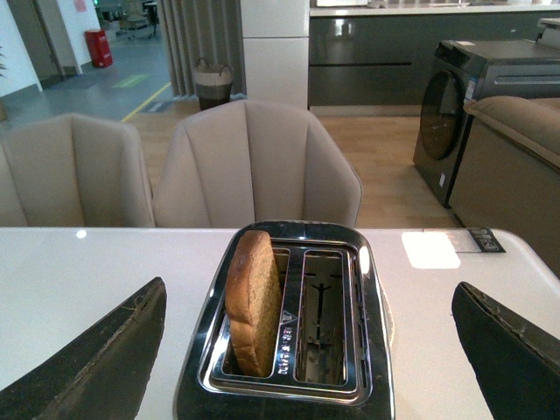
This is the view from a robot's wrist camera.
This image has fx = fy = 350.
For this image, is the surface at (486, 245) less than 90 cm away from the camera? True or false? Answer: True
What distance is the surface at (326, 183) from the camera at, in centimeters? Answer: 86.5 cm
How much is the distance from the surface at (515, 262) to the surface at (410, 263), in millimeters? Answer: 192 mm
